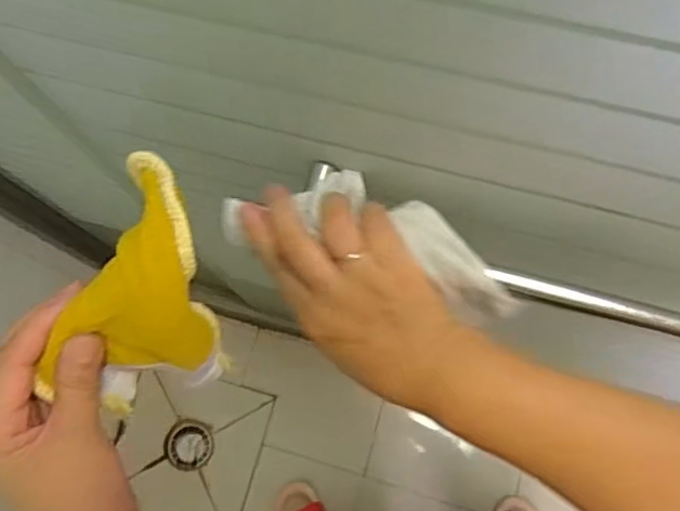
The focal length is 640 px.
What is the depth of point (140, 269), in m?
0.284
